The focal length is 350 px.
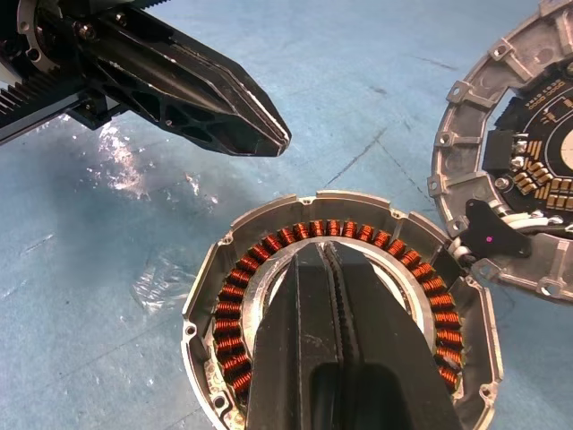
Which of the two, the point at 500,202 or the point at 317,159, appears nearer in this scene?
the point at 500,202

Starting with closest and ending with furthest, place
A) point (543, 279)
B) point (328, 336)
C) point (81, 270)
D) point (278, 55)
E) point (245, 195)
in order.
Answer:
point (328, 336) → point (543, 279) → point (81, 270) → point (245, 195) → point (278, 55)

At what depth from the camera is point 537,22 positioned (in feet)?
0.355

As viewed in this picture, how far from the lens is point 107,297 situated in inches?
5.68

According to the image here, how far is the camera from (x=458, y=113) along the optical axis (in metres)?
0.125

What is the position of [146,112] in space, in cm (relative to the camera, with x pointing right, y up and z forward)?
(-4.8, 3.6, 12.3)

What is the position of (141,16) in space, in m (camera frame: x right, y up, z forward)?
(-0.048, 0.067, 0.118)

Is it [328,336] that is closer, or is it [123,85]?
[328,336]

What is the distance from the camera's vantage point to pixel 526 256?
103mm

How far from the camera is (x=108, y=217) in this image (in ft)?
0.562

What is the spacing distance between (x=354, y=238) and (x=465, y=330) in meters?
0.046

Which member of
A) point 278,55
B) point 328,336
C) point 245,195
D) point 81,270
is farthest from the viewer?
point 278,55

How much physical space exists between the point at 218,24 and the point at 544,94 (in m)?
0.277

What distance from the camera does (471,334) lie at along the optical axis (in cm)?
10.8

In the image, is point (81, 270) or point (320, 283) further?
point (81, 270)

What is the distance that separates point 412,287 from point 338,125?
125mm

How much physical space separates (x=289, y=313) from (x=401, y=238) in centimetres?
7.9

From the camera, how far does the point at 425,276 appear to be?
0.121 m

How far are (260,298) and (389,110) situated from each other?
6.31 inches

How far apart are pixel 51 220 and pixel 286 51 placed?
0.668ft

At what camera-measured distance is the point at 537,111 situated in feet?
0.359

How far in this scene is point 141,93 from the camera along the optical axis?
11.8 cm

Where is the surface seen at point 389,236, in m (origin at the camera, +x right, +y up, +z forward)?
(0.039, -0.008, 0.131)
